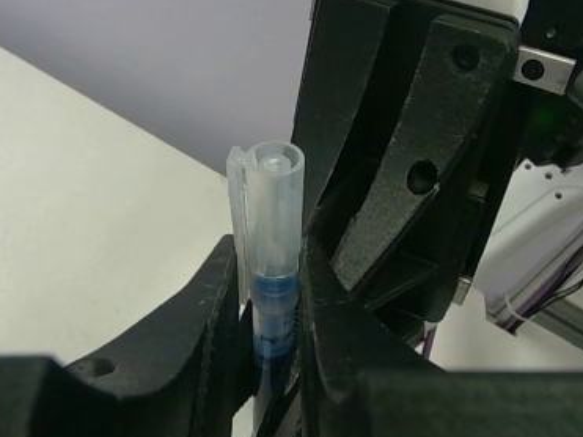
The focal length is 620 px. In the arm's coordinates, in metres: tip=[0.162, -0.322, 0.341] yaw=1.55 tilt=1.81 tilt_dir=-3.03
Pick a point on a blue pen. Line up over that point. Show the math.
Blue pen: pixel (269, 219)
Spot straight below the gripper: below the picture
Error right in the picture ≈ -0.011 m
Error up in the picture ≈ -0.011 m (measured in the arm's xy plane; from this camera angle, the point appears above the landing spot)
Picture right, in the arm's axes = (cos(yaw), sin(yaw)) = (cos(1.55), sin(1.55)) = (0.021, 1.000)
Picture up, in the arm's axes = (-sin(yaw), cos(yaw)) = (-1.000, 0.021)
Move = error right · picture right + error up · picture up = -0.011 · (0.021, 1.000) + (-0.011) · (-1.000, 0.021) = (0.011, -0.011) m
Goal = tip + move = (0.162, -0.322) + (0.011, -0.011) = (0.173, -0.333) m
Length of the move = √(0.011² + (-0.011)²) = 0.016 m
Lined up to begin with (within 0.02 m)? 0.016 < 0.02, so yes
